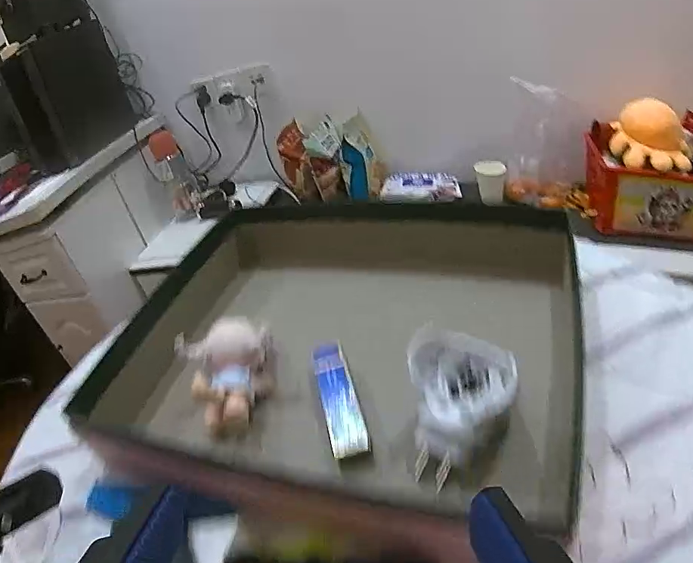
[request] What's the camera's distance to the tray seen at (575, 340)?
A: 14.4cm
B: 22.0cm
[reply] B
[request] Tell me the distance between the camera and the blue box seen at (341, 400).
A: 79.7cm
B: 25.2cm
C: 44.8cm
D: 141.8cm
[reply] B
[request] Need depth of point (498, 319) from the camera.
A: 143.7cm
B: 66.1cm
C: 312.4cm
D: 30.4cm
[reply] D
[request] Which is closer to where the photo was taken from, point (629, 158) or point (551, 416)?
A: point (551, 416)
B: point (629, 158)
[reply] A
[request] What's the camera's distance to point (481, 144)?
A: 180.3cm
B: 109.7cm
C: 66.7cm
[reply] B
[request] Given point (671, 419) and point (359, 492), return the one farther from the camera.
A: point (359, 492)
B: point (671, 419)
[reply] B
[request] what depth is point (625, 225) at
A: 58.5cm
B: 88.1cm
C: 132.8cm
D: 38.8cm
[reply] B
